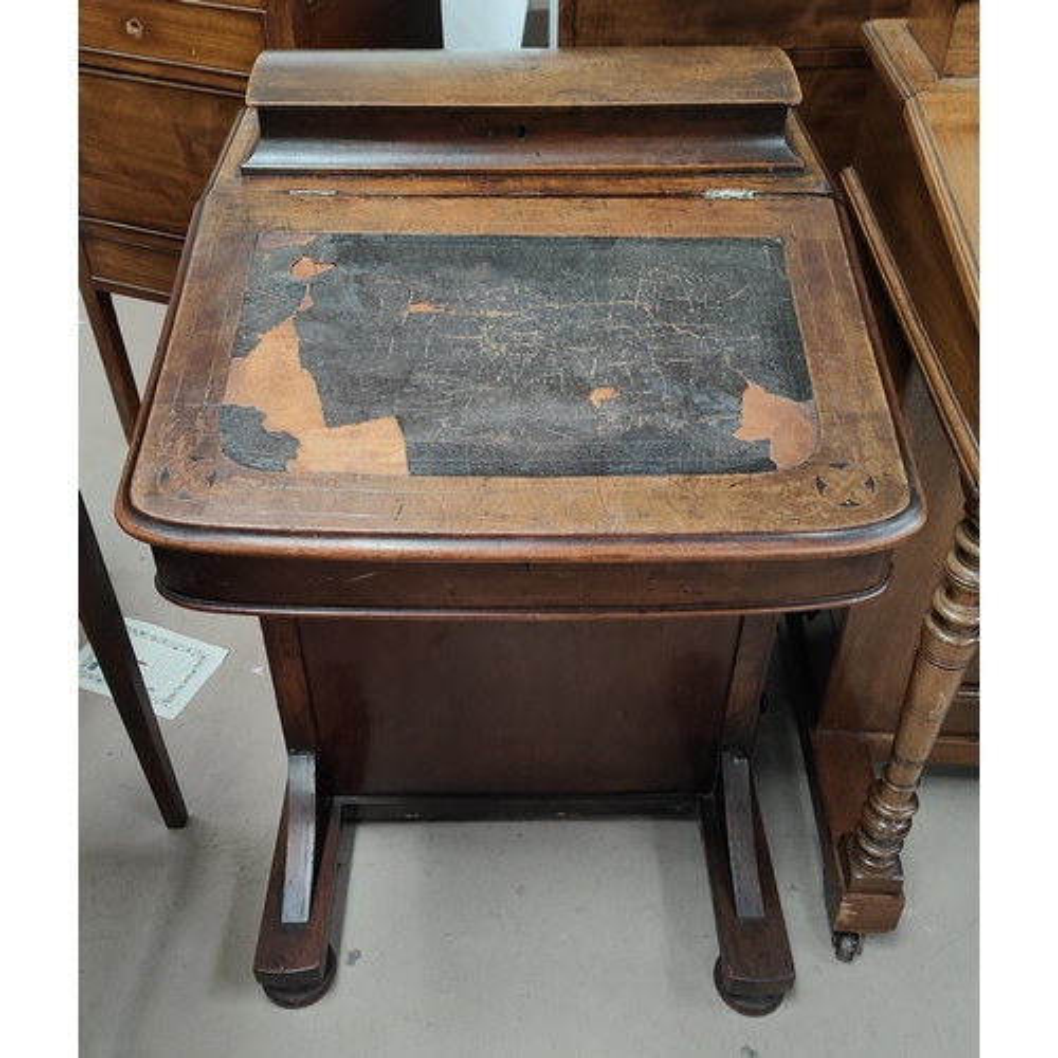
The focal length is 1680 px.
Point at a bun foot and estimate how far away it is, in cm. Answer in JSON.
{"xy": [307, 991], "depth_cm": 158.9}
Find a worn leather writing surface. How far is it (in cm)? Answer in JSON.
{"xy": [517, 356], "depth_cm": 124.3}
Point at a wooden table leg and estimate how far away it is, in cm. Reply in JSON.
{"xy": [915, 735], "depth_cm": 141.8}
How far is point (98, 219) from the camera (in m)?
1.928
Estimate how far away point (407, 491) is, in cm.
114.7
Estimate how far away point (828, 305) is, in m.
1.284
